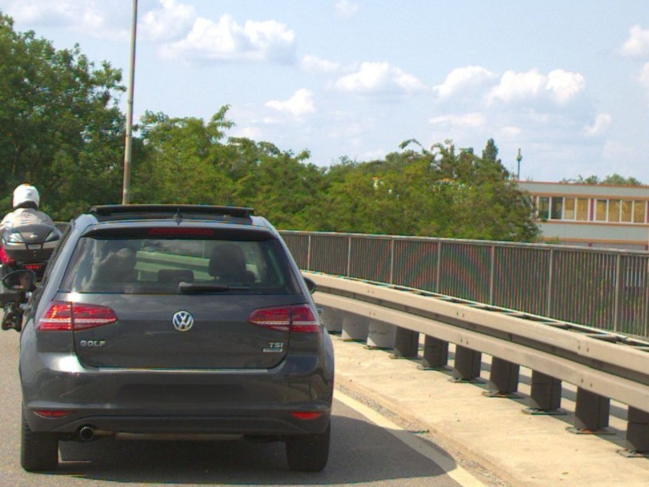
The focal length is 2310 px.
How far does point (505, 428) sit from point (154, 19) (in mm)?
38442

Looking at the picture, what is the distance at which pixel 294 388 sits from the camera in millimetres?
11830

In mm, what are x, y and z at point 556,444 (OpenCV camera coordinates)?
(1416, 1217, 14122)

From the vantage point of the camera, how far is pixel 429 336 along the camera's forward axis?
2093 centimetres

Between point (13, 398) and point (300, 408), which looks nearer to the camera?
point (300, 408)

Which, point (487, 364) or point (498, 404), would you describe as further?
point (487, 364)

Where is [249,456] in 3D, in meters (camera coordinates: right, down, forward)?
(-0.38, 1.08, 11.85)

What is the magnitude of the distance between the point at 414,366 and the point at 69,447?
875 cm

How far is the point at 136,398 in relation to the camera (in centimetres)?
1170

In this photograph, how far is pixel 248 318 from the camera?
11.8 m

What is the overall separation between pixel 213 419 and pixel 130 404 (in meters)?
0.43

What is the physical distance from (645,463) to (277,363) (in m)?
2.39

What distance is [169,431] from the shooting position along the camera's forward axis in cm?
1167

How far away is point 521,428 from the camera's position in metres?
15.1

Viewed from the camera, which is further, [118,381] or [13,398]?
[13,398]

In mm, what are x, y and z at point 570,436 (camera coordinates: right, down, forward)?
(1541, 1205, 14542)

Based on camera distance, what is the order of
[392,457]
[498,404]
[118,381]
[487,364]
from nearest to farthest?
[118,381], [392,457], [498,404], [487,364]

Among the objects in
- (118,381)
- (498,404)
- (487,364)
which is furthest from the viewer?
(487,364)

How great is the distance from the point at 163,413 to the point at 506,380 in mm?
7641

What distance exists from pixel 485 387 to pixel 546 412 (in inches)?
76.9

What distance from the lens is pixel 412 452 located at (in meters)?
14.3

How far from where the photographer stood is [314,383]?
467 inches

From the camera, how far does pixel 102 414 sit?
38.3ft
